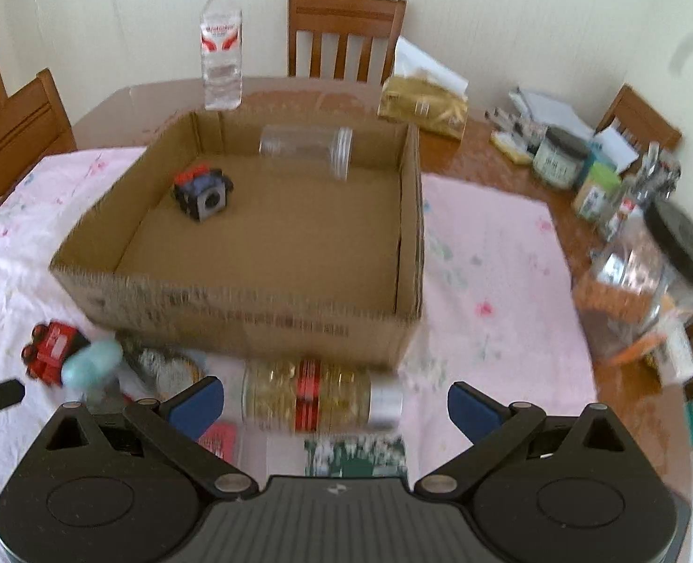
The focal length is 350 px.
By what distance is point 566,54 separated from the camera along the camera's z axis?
0.89 metres

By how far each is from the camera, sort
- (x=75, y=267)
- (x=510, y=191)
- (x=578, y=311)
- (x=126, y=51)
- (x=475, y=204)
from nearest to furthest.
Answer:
(x=75, y=267) → (x=578, y=311) → (x=475, y=204) → (x=510, y=191) → (x=126, y=51)

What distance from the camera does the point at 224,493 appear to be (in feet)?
0.16

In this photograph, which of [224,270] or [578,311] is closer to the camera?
[224,270]

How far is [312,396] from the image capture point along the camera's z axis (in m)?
0.18

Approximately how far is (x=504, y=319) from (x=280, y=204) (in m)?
0.23

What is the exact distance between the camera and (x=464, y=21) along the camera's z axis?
0.90m

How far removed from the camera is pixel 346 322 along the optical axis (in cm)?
17.9

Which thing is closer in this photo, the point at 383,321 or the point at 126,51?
the point at 383,321

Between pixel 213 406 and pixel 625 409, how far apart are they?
0.34 m

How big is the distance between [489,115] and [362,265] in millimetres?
477

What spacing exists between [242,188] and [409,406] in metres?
0.26

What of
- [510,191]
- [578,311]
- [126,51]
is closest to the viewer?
[578,311]

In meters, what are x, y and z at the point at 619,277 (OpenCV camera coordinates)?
(0.262, -0.009, 0.260)

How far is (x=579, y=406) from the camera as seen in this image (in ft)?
0.75

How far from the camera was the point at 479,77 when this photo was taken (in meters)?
1.06

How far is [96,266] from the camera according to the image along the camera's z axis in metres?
0.23

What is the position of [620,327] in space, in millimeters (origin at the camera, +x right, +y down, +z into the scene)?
(248, 37, 241)

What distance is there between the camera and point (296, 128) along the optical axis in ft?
1.06

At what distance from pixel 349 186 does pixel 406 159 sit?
0.06 metres

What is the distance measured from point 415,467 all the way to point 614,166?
499 millimetres

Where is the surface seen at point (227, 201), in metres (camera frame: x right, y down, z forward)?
(-0.112, -0.077, 0.314)

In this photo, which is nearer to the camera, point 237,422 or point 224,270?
point 237,422
